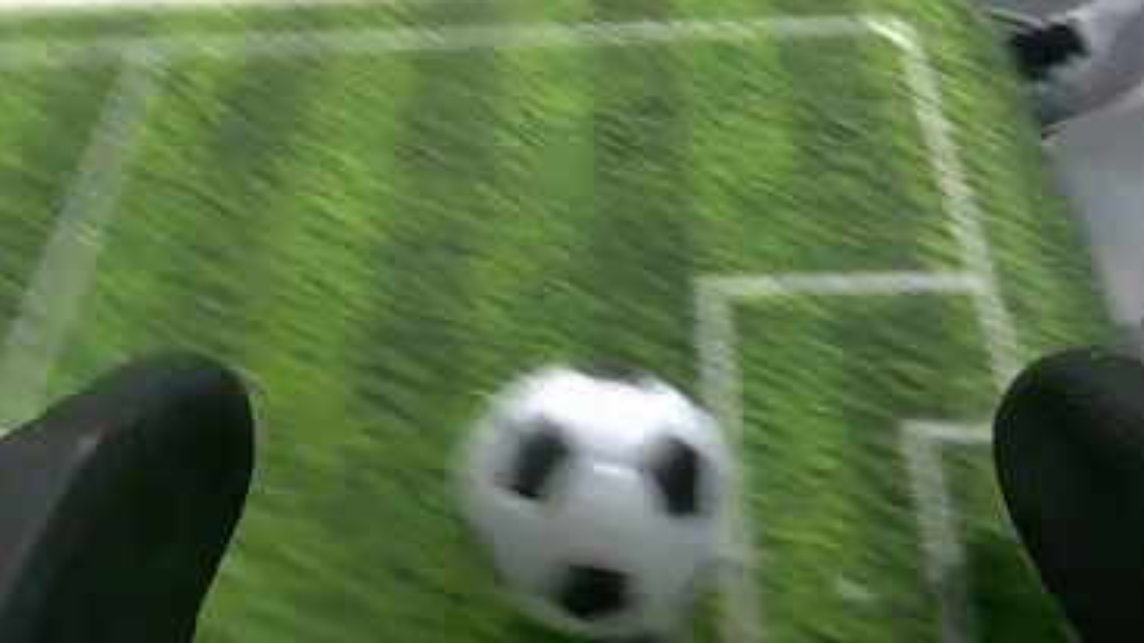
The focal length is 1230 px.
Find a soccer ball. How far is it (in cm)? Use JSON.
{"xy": [595, 470], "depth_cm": 10.3}
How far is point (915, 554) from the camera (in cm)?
11.7
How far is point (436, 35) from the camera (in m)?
0.190
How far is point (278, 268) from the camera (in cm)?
15.7
